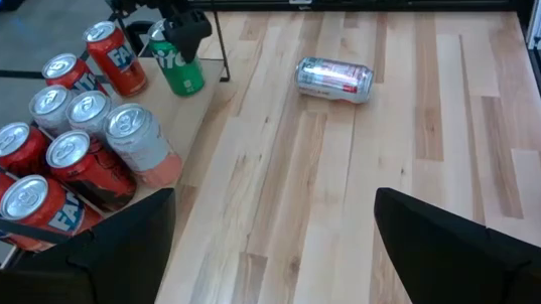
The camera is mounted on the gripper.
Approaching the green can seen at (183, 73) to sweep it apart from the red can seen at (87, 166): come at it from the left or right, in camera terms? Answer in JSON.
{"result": "left"}
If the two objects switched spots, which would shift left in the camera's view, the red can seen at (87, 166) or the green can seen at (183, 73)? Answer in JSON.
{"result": "the green can"}
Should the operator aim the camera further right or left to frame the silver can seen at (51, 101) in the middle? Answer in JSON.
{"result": "left"}
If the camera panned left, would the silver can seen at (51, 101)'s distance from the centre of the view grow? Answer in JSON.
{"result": "no"}
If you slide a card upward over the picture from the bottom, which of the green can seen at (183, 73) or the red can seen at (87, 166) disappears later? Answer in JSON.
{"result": "the green can"}
